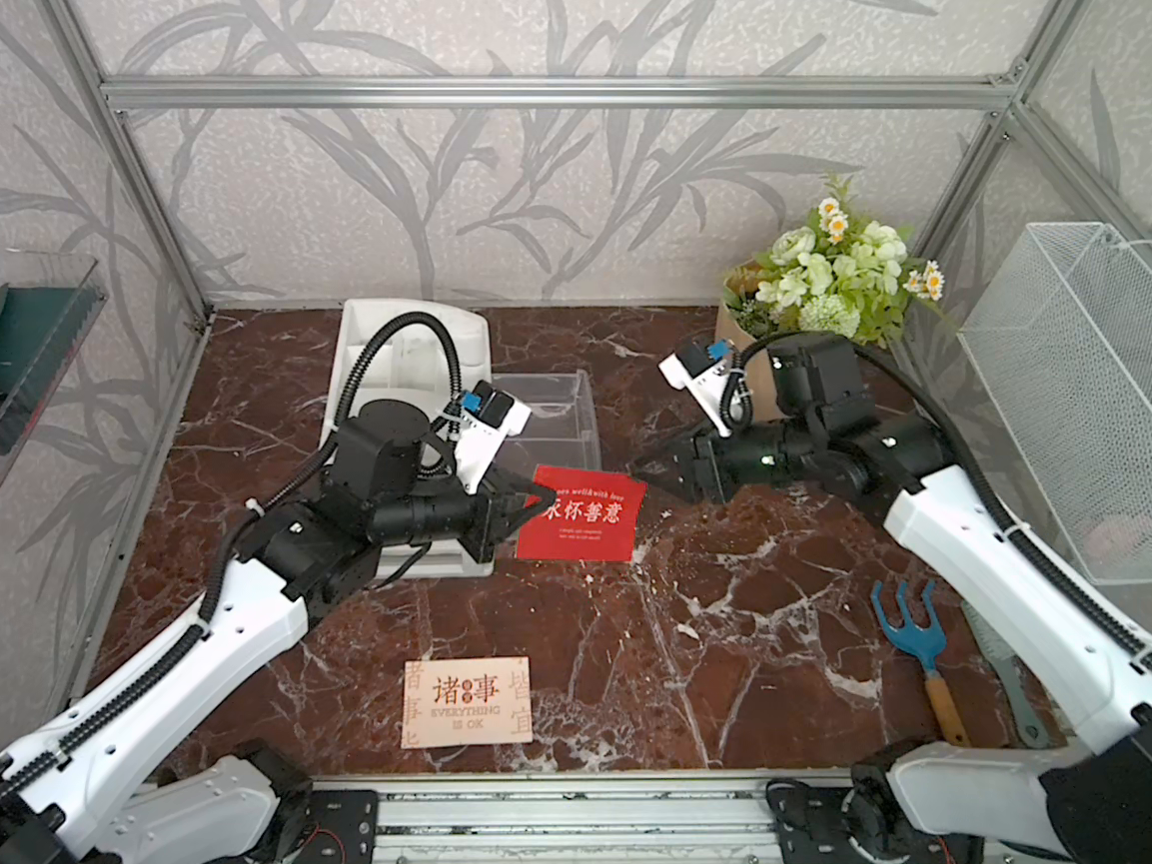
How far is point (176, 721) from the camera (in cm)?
45.3
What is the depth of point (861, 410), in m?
0.601
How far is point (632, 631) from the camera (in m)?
0.888
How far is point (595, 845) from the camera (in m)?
0.744
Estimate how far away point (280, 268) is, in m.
1.214
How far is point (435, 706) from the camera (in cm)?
83.2
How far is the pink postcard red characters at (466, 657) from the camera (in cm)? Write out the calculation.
Edges: (404, 659), (529, 655)
True size ≈ 14.5 cm
Apparent size = sqrt((529 - 404)^2 + (659 - 655)^2) = 125 px
Focal length ≈ 740 px
Depth = focal length * true size / apparent size = 740 * 14.5 / 125 = 85.8 cm
